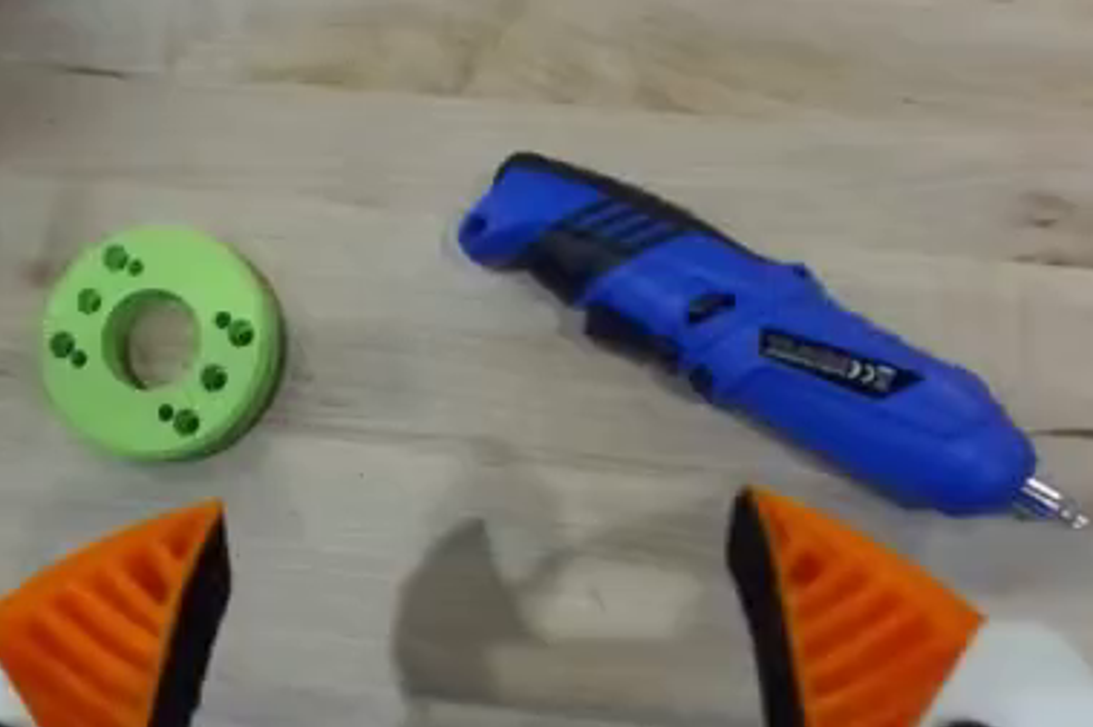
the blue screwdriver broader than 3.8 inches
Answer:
no
